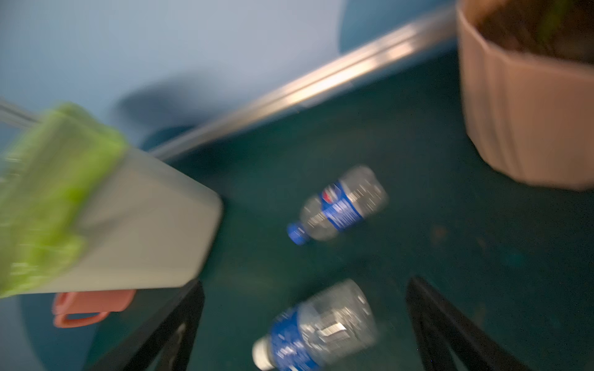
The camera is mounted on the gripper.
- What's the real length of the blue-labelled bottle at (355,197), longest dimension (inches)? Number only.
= 6.1
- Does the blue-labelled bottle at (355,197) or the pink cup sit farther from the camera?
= pink cup
